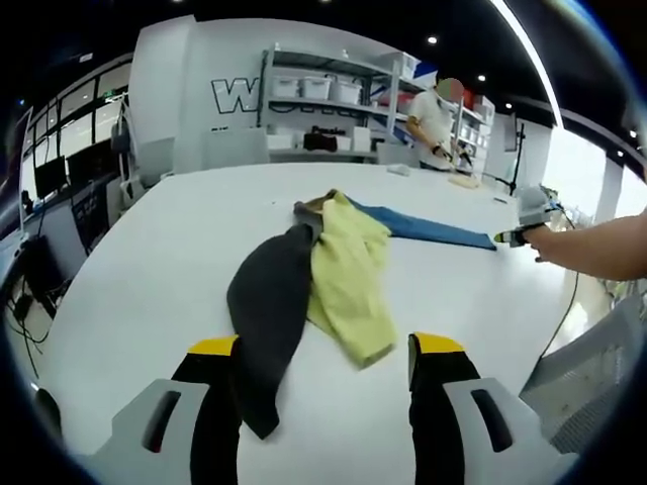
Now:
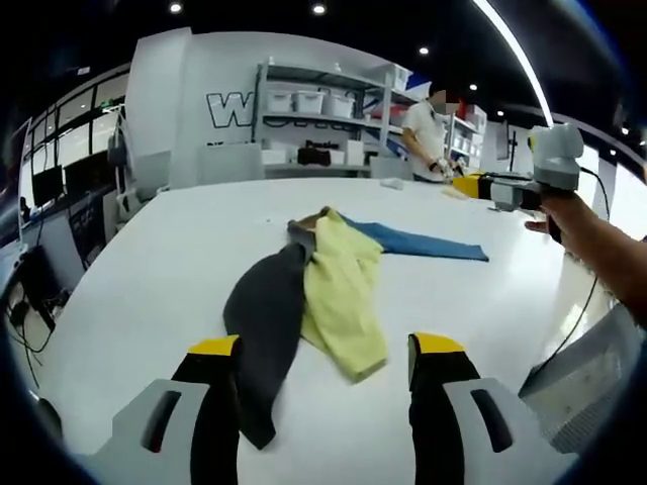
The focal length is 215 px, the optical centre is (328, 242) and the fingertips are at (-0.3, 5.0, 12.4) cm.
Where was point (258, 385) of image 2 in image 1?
[261, 374]
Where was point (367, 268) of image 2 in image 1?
[375, 250]
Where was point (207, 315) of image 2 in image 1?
[212, 298]
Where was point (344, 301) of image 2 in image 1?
[351, 283]
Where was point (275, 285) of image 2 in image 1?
[280, 267]
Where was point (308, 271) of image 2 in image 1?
[315, 251]
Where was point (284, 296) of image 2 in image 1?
[290, 277]
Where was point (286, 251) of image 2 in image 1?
[292, 232]
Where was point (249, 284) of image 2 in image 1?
[253, 266]
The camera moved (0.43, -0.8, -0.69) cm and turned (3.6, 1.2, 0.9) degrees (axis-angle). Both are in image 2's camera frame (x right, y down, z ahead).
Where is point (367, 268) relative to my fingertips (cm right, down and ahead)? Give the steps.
Same point in image 1: (375, 250)
Lens distortion: small
Corrected for the turn = (375, 250) rotated by (-3.6, -1.2, -0.9) degrees = (371, 263)
Disparity in y = 263 - 268 = -5 px, too small to triangulate
Depth ≈ 35.5 cm
Right of the camera = (x - centre x) × depth / focal length = (367 - 328) × 35.5 / 215 = 6.4 cm
Down from the camera = (y - centre y) × depth / focal length = (268 - 242) × 35.5 / 215 = 4.3 cm
Offset = (right, down, depth) - fingertips = (6.4, 4.3, 35.5) - (-0.3, 5.0, 12.4) = (6.7, -0.7, 23.1) cm
Between the fingers? no
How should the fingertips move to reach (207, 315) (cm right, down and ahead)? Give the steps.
Same point in image 1: (212, 298)
Lens distortion: too large to triangulate
Depth ≈ 23.7 cm
Right of the camera ≈ -15.8 cm
Down from the camera ≈ 9.6 cm
Offset = (right, down, depth) - fingertips = (-15.8, 9.6, 23.7) - (-0.3, 5.0, 12.4) = (-15.5, 4.6, 11.3) cm
Between the fingers? no
